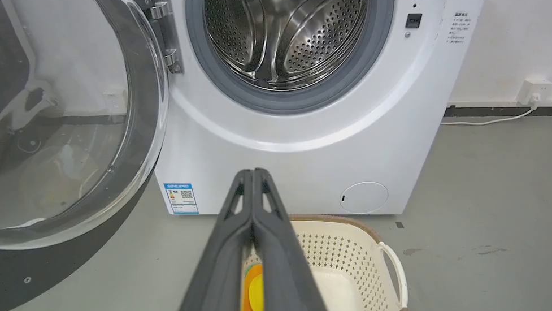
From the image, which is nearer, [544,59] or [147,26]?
[147,26]

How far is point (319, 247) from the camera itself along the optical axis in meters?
0.588

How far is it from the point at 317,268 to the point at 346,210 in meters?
0.170

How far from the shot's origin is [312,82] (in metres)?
0.548

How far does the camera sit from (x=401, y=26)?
0.466 m

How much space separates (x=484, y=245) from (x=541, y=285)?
0.127 meters

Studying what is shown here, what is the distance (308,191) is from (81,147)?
0.480 meters

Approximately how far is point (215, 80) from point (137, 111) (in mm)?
197

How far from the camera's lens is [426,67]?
1.593 ft

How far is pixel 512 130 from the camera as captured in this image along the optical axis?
1077 millimetres

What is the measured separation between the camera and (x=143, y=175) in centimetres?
33.6

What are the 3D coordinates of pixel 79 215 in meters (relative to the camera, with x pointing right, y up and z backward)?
(-0.213, -0.065, -0.280)

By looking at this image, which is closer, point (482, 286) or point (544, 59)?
point (482, 286)

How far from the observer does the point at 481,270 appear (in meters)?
0.623

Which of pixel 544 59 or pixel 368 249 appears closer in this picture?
pixel 368 249

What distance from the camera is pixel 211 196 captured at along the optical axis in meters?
0.673

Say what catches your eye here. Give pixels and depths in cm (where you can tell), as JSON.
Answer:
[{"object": "cream basket", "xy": [380, 246], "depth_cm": 49.4}, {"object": "washing machine door", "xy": [14, 112]}, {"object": "white washing machine", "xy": [307, 146], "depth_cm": 58.9}]

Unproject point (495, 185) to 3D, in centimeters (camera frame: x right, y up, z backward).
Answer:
(65.6, -9.1, -84.0)
